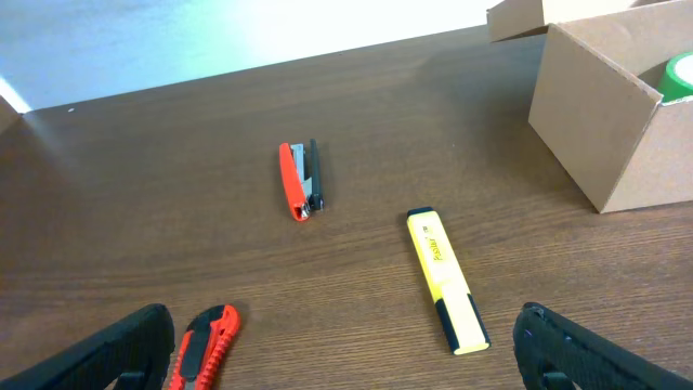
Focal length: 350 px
Which way, left or right, should the robot turn its wrist to bring the green tape roll to the middle of the picture?
right
Panning which way, left or right, would bring the green tape roll through the centre of the view before it exits?
right
